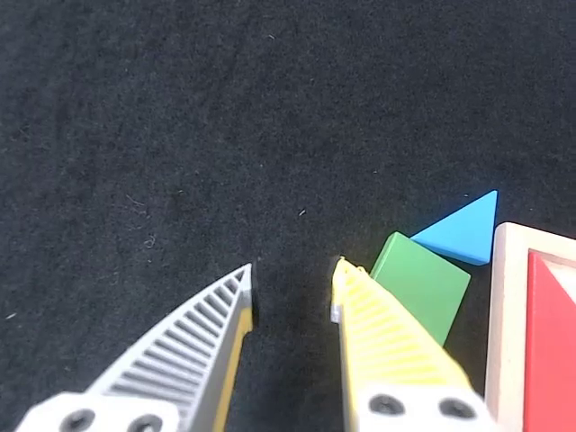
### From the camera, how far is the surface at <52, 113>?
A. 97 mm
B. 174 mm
B. 174 mm

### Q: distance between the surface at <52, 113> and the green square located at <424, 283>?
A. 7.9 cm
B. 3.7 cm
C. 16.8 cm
C. 16.8 cm

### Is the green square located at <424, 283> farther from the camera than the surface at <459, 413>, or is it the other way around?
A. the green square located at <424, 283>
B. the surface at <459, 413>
A. the green square located at <424, 283>

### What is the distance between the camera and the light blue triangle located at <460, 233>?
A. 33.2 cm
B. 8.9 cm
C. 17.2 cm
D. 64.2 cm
C. 17.2 cm

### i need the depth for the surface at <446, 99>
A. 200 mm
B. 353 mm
A. 200 mm

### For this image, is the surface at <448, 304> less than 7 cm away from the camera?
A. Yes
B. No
B. No

